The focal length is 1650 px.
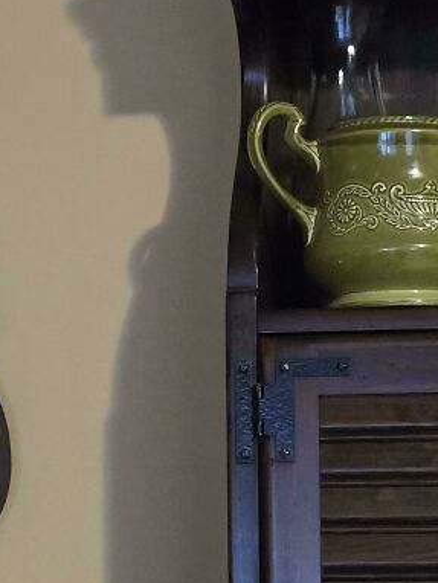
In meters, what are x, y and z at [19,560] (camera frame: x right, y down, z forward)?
(-0.21, 0.29, 1.76)

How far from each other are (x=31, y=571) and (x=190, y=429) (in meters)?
0.23

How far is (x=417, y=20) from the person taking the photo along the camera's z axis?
1702 millimetres

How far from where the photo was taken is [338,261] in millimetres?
1500

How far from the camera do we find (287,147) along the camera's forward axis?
1.64 meters

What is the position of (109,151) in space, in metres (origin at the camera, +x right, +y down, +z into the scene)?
(-0.12, -0.15, 1.80)

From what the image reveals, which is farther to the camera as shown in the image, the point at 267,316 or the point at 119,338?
the point at 119,338

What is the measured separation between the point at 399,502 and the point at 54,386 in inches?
19.6

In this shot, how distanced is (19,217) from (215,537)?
0.41 meters

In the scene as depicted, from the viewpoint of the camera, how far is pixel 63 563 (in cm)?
176

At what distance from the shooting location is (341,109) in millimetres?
1602

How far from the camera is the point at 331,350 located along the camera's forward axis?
1441 millimetres

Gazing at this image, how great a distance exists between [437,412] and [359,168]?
24 cm

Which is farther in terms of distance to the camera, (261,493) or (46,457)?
(46,457)

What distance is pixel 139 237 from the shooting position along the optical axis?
179cm

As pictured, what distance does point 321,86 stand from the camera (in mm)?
1626

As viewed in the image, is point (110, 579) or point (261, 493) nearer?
point (261, 493)

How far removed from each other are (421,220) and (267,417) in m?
0.23

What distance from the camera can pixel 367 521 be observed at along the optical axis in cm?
142

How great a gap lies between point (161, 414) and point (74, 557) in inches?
7.0

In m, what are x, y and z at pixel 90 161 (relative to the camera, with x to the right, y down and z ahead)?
(-0.14, -0.14, 1.81)
